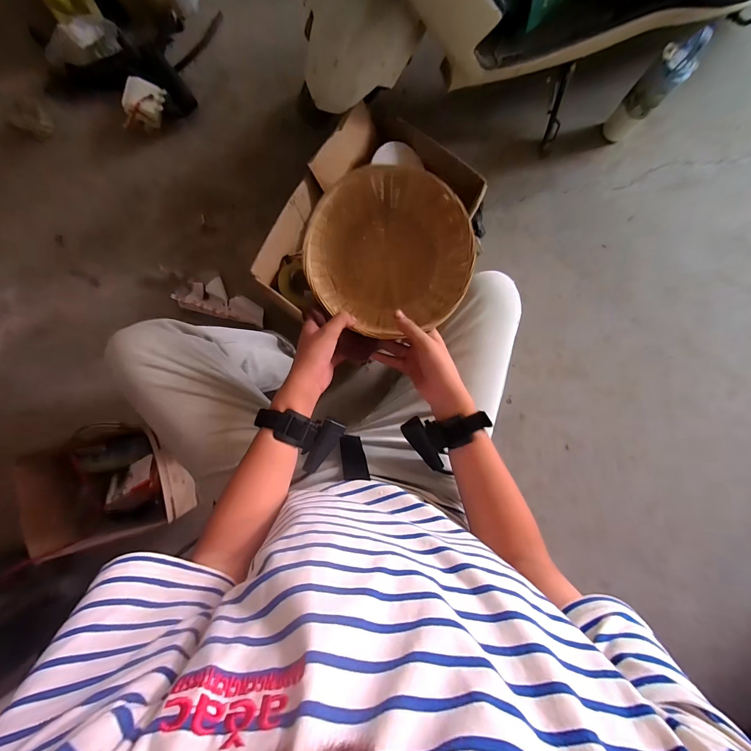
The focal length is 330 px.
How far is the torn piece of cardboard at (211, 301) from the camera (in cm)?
94.3
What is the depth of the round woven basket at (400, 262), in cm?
44.6
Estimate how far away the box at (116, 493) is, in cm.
80.6
